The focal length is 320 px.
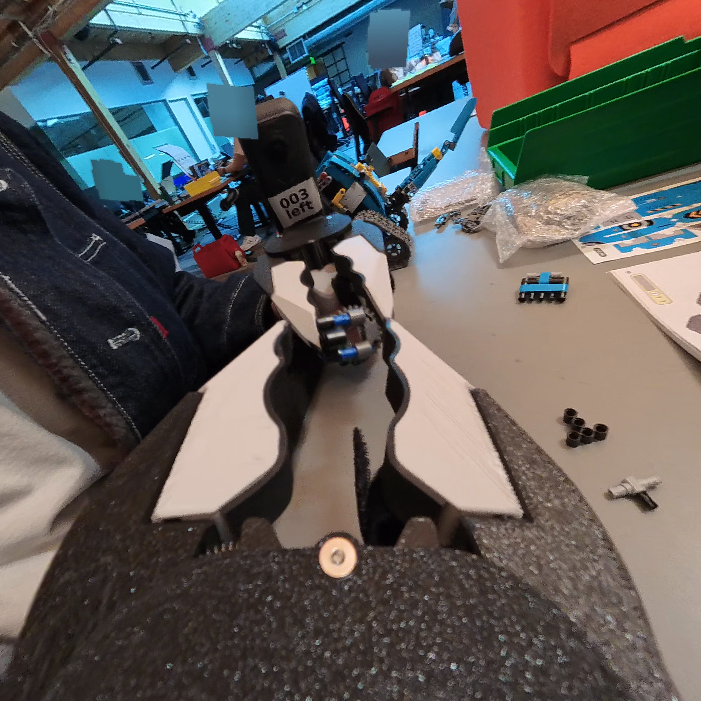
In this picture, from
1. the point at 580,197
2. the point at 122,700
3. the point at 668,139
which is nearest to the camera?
the point at 122,700

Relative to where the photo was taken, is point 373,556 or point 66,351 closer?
point 373,556

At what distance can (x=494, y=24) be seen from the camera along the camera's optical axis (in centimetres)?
58.9

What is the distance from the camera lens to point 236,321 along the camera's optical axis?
35.9 cm

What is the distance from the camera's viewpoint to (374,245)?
21.2cm

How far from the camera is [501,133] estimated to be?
21.80 inches

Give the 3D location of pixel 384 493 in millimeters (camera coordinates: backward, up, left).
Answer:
(-76, -34, -8)

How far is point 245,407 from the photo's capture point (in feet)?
0.28

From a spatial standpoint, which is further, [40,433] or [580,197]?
[580,197]

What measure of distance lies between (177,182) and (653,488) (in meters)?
4.65

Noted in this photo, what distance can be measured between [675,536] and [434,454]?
17.5 cm

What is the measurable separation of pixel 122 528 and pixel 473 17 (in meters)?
0.98

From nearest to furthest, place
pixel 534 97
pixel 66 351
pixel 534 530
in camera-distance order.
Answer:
pixel 534 530, pixel 66 351, pixel 534 97

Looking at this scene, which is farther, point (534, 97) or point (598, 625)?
point (534, 97)

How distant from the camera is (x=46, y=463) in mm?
202

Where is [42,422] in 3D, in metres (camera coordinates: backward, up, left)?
(-0.205, -0.048, 0.209)

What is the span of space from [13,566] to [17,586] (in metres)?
0.01

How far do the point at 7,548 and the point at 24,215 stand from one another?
221mm

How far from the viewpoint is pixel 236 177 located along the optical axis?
125.66 inches

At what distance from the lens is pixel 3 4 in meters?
3.65

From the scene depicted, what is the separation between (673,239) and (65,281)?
521 millimetres

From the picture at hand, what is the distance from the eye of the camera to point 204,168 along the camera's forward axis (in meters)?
3.42

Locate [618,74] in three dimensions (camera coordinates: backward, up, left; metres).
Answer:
(-0.496, 0.415, -0.401)
